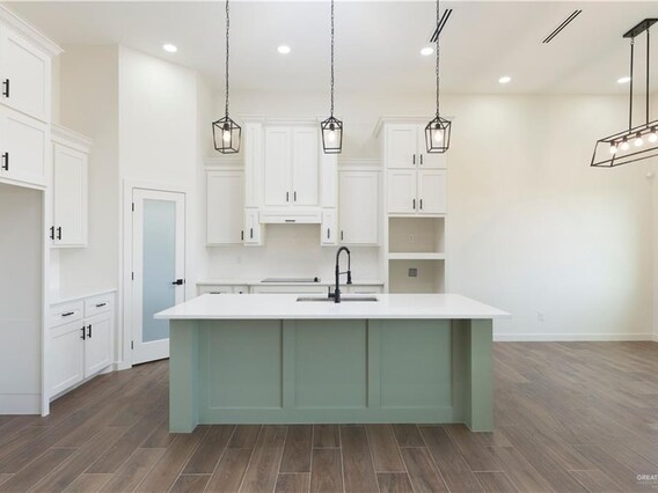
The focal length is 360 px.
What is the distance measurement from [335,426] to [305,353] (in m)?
0.60

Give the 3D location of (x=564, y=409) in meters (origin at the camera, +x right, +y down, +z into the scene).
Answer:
(2.01, 1.39, 3.09)

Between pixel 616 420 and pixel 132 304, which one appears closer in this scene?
pixel 616 420

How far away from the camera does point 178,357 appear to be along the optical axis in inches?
106

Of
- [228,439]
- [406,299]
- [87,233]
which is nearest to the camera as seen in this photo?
[228,439]

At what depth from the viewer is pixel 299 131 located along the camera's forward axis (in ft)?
16.1

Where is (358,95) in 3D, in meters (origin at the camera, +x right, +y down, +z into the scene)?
(0.44, -2.24, 5.41)

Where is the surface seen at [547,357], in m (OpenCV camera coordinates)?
(2.75, 1.39, 4.56)

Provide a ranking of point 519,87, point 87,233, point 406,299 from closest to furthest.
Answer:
point 406,299, point 87,233, point 519,87

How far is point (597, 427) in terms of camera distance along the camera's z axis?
2771 mm

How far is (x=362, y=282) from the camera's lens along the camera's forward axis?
15.6 feet

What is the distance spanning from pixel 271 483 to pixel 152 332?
293cm

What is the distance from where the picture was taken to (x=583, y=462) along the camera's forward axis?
233 cm

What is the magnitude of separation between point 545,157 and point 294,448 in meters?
5.25

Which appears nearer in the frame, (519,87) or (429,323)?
(429,323)

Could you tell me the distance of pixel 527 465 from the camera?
2.29 meters

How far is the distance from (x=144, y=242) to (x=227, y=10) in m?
2.67

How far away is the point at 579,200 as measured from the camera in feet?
17.6

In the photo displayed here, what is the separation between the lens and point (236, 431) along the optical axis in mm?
2753

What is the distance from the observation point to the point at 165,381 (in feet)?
12.5

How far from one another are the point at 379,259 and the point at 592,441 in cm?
309

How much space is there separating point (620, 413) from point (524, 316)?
7.97 ft

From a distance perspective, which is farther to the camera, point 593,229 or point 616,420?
point 593,229
